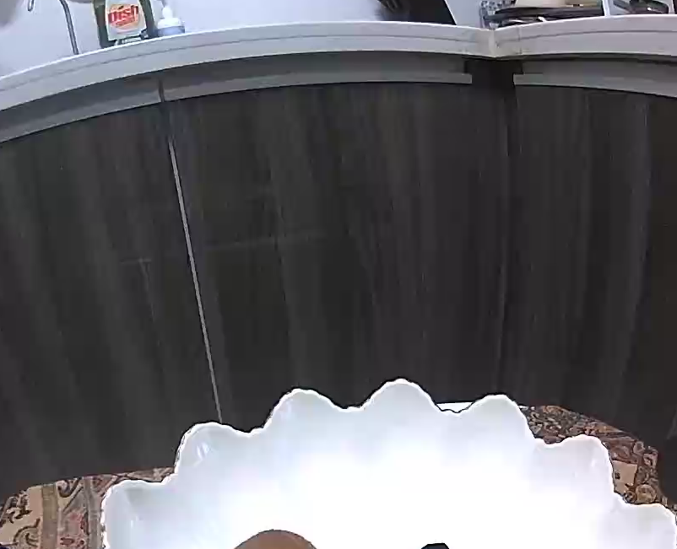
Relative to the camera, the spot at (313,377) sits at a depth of 28.1 inches.
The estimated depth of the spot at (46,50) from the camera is 35.6 inches.
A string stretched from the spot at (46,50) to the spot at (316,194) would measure 28.7 inches.
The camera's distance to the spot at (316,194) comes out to 25.3 inches.
